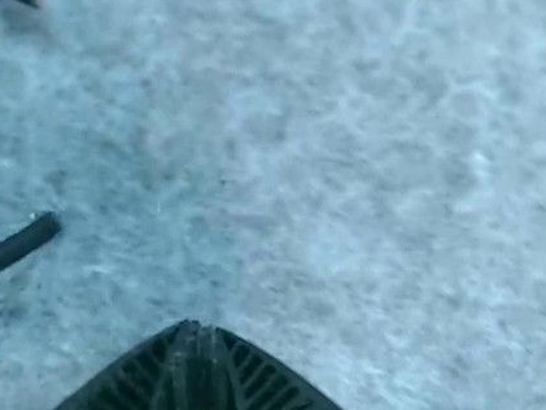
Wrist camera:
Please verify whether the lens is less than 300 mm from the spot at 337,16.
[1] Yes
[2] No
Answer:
1
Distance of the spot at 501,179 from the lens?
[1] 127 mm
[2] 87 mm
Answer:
1
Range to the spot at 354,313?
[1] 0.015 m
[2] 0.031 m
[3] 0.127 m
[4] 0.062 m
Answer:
3
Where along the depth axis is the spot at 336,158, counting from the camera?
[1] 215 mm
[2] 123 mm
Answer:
2
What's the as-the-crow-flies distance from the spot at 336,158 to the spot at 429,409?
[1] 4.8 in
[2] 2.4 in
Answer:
2
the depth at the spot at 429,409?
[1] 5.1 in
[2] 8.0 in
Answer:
1
